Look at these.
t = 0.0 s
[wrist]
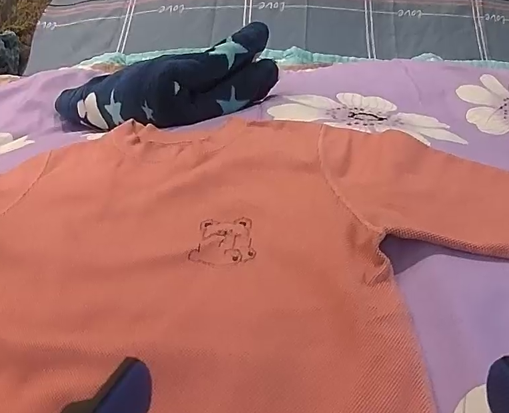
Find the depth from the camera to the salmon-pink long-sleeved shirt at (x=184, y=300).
Roughly 10.2 in

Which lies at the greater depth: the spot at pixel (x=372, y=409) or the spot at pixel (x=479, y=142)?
The spot at pixel (x=479, y=142)

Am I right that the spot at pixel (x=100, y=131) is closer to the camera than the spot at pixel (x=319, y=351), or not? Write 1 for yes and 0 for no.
0

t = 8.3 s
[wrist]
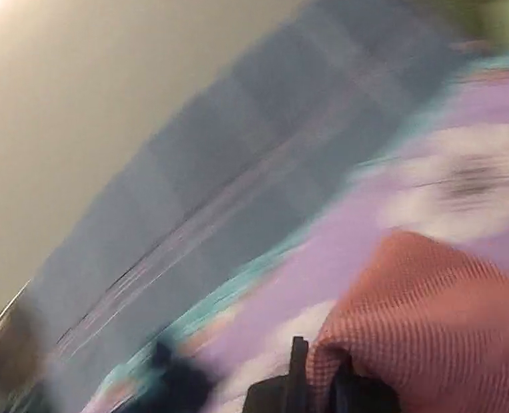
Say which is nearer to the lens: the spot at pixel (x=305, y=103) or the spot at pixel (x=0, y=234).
The spot at pixel (x=305, y=103)

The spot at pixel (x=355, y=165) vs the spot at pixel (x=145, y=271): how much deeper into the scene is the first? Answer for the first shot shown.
Roughly 3.0 in

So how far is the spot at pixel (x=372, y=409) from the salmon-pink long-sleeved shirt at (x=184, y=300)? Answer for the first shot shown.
Roughly 5.4 in

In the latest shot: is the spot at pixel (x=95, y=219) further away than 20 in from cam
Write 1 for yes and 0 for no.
1

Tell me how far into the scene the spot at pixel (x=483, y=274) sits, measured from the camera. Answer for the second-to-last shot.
Roughly 9.7 in

